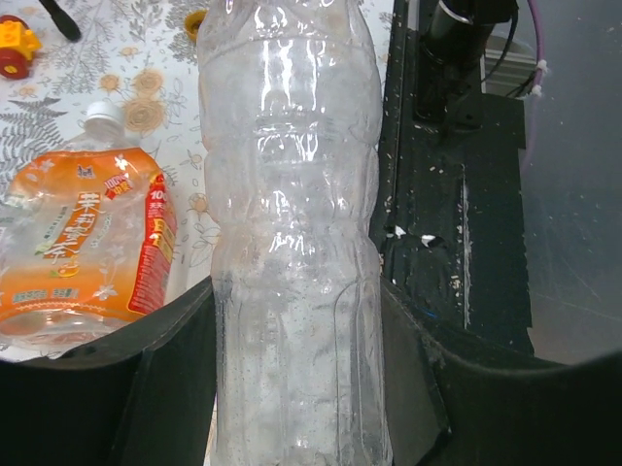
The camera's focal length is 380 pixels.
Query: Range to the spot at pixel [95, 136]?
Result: 30.6 centimeters or so.
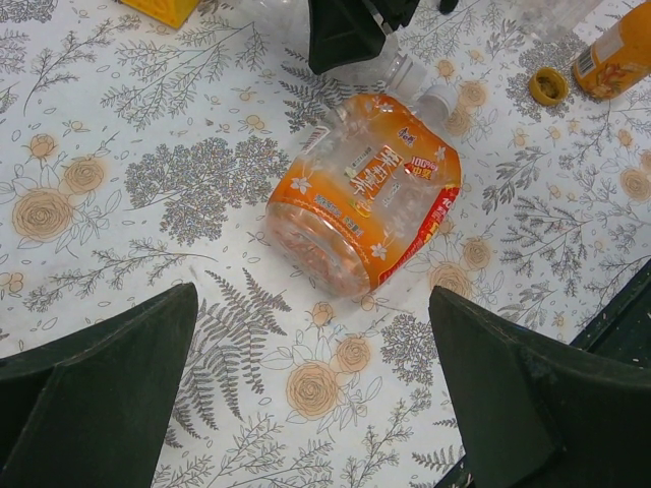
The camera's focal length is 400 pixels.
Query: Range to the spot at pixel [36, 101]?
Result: 31.1 centimeters or so.
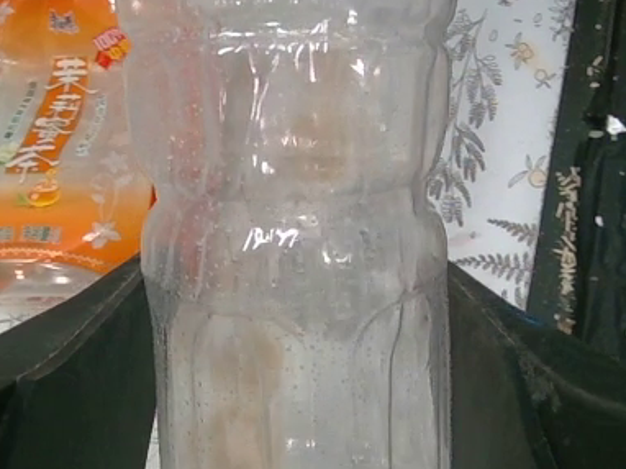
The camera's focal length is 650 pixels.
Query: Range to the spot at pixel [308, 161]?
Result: 9.9 centimeters or so.
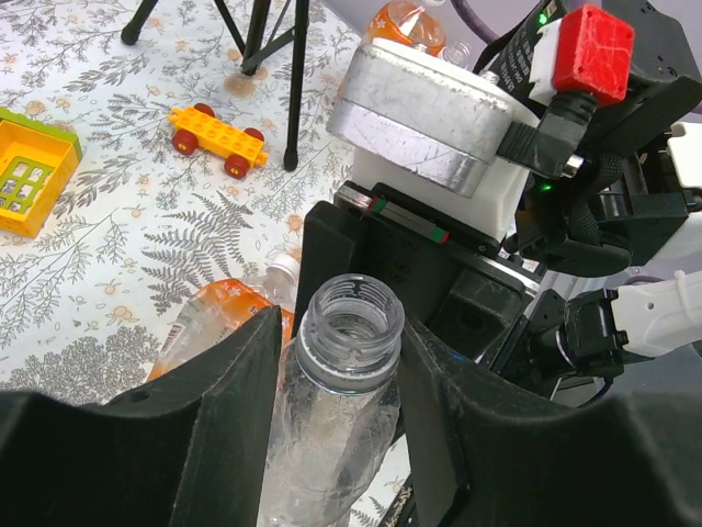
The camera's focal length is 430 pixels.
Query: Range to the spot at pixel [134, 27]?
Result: 51.1 centimeters or so.
